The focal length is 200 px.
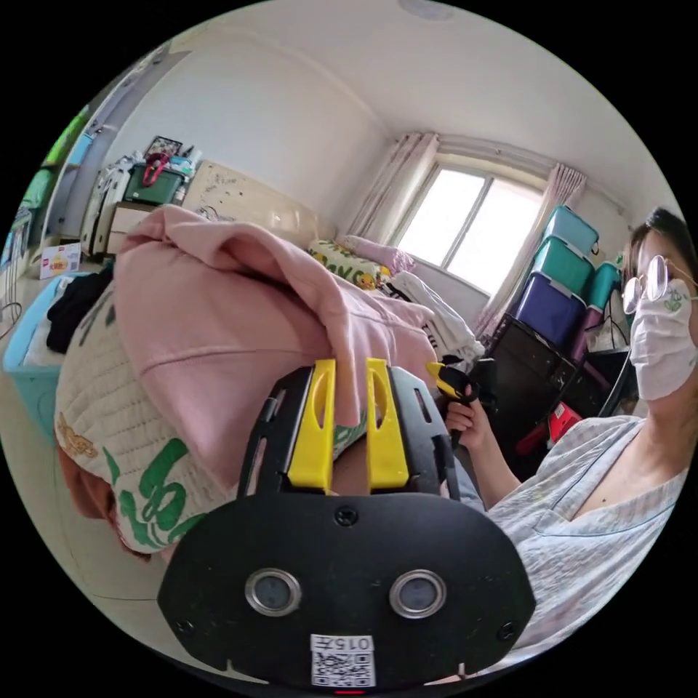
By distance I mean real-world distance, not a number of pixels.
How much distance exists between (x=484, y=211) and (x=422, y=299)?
292.7 cm

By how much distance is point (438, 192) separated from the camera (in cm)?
270.8

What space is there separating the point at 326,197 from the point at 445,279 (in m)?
2.638

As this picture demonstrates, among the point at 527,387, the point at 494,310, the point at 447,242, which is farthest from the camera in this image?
the point at 447,242

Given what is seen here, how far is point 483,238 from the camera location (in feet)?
7.687

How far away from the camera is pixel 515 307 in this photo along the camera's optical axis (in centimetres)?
175.5

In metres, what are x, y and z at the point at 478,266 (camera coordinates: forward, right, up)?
(2.423, 1.851, 1.288)

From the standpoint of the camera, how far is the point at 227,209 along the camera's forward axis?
213.5cm

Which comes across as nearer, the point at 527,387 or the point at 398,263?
the point at 527,387

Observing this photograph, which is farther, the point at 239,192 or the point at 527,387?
the point at 239,192

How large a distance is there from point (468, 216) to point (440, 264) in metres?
0.969

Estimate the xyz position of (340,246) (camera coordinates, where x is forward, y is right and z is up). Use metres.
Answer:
(2.763, -0.144, 1.628)

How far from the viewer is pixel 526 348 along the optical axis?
1.293m

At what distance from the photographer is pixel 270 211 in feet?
8.578

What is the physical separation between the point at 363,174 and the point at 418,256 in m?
2.156

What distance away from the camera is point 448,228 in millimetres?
2686

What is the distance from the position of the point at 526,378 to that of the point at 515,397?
17.7 cm

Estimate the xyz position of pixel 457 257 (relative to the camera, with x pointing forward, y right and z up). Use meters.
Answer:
(2.635, 1.635, 1.505)

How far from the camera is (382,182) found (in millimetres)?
2824

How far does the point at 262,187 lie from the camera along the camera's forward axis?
7.581ft

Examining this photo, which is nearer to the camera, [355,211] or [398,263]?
[398,263]

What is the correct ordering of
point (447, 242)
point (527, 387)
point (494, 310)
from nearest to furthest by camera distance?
point (527, 387) < point (494, 310) < point (447, 242)

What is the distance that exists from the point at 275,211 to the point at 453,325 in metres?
3.315
